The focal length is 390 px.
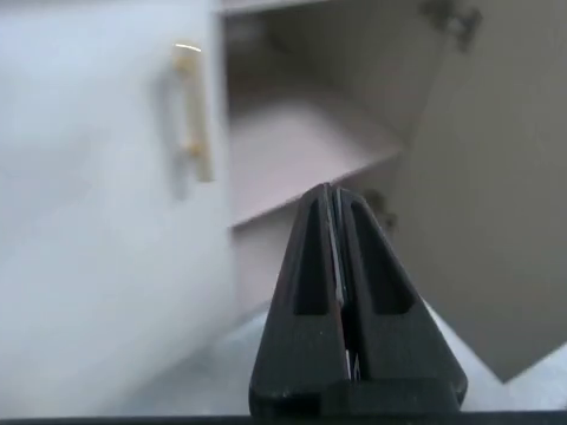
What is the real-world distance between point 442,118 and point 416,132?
0.06 meters

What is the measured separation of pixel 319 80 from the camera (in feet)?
2.74

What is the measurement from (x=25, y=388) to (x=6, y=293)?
18.7cm

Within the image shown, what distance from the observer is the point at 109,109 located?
0.32 m

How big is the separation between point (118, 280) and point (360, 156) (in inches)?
17.30

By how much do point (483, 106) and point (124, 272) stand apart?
1.756 ft

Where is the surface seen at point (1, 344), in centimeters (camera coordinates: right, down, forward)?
(-29.5, 13.8, 41.5)

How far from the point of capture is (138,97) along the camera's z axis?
1.075ft

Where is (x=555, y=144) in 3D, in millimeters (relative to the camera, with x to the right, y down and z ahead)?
(365, -91, 495)

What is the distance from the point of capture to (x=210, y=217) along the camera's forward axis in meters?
0.49

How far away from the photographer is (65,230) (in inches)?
14.63

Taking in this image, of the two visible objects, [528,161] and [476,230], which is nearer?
[528,161]

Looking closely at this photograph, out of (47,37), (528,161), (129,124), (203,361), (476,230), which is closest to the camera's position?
(47,37)

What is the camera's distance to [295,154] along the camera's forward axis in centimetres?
67.9

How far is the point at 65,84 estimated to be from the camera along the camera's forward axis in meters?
0.28

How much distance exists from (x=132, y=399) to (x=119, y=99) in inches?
25.78

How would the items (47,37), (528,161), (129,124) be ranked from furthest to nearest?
(528,161)
(129,124)
(47,37)

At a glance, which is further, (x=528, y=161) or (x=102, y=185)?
(x=528, y=161)

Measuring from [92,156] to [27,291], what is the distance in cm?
16.3

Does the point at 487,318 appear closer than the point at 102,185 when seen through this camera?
No

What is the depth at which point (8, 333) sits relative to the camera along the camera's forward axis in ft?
1.35

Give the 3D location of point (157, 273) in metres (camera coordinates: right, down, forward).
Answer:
(-0.159, 0.077, 0.497)

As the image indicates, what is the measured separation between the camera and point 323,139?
2.335 ft
